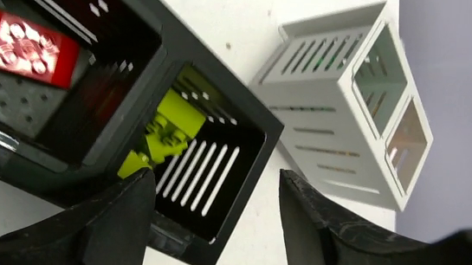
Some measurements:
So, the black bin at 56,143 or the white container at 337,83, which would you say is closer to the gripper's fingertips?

the black bin

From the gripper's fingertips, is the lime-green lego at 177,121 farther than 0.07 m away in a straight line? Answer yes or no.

yes

